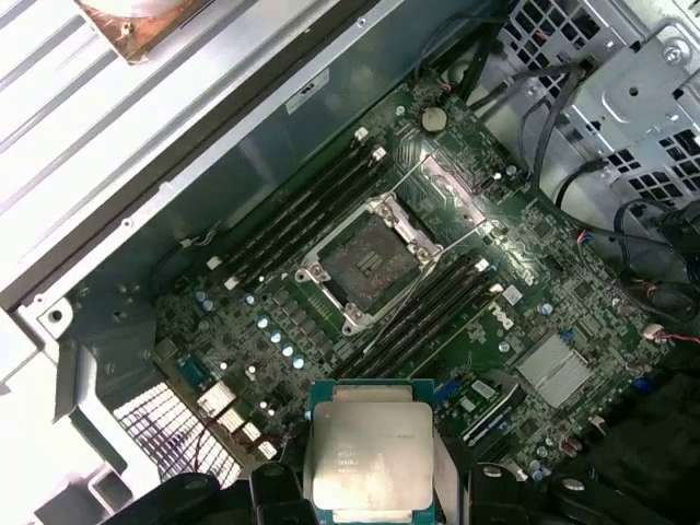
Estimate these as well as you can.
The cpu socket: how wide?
8.6 cm wide.
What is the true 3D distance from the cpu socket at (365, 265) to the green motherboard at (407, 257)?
It's about 3.3 cm.
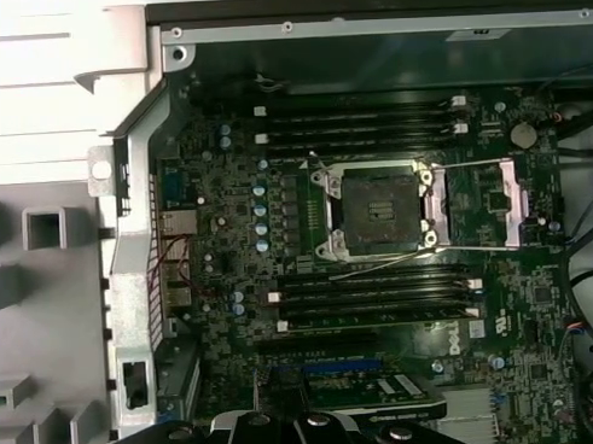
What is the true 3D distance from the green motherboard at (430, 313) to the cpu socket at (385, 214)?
It's about 7.9 cm.
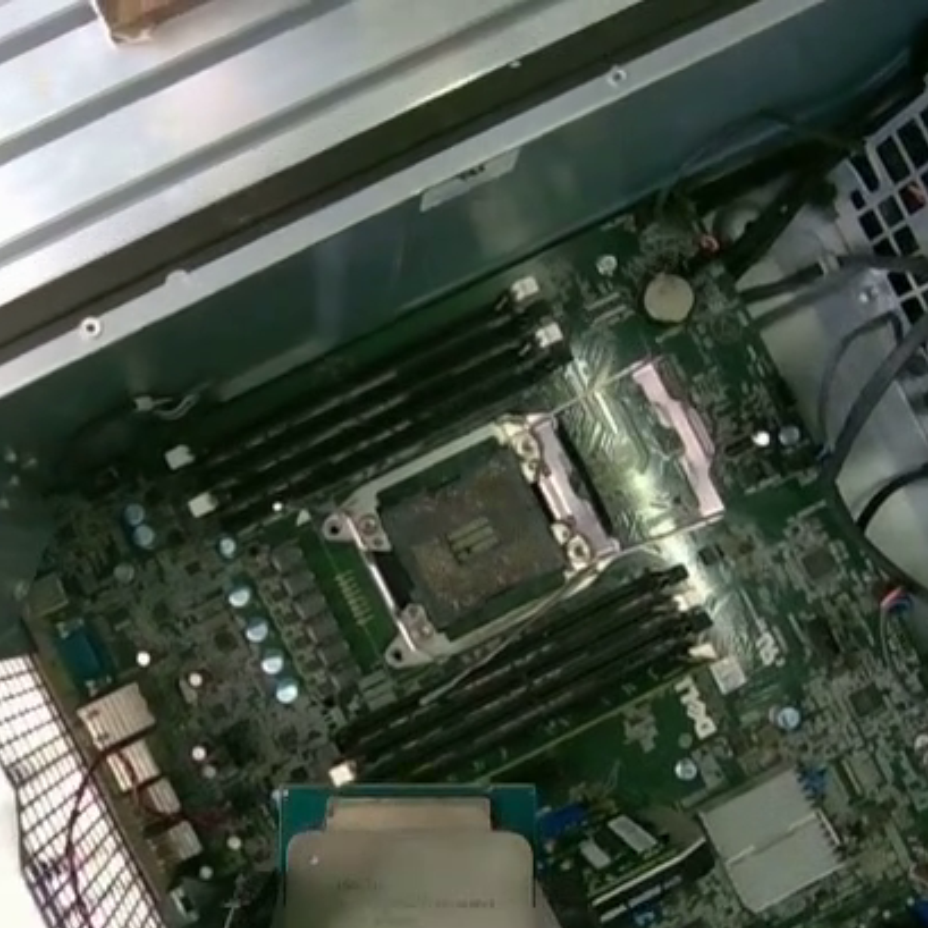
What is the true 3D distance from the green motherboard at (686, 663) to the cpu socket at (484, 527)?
It's about 9.4 cm.
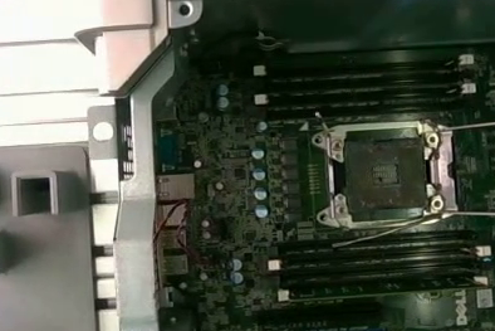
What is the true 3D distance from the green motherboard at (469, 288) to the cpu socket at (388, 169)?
It's about 9.8 cm.
